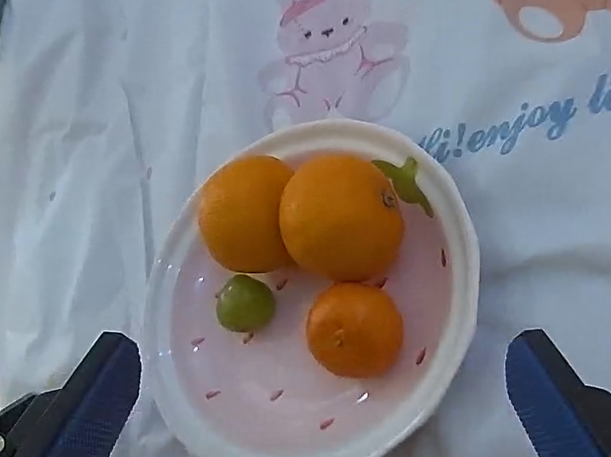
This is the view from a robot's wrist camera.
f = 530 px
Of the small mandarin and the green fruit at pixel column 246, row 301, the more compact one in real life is the green fruit.
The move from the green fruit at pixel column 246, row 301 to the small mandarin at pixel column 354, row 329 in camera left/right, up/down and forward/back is 55 mm to the right, 2 mm down and 50 mm back.
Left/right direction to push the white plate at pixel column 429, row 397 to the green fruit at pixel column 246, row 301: left.
